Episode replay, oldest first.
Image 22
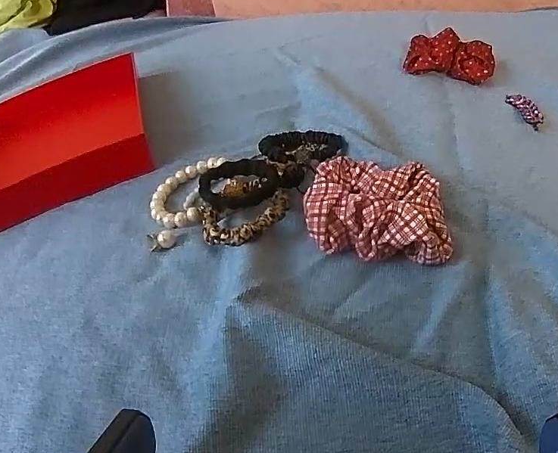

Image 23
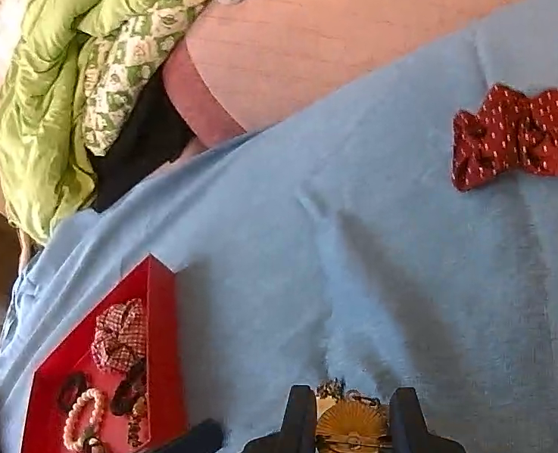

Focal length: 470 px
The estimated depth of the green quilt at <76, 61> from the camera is 747mm.
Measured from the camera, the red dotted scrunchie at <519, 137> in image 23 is 238mm away.
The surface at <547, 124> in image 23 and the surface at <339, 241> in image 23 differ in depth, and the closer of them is the surface at <547, 124> in image 23.
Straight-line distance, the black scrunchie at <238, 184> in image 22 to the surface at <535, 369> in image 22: 211mm.
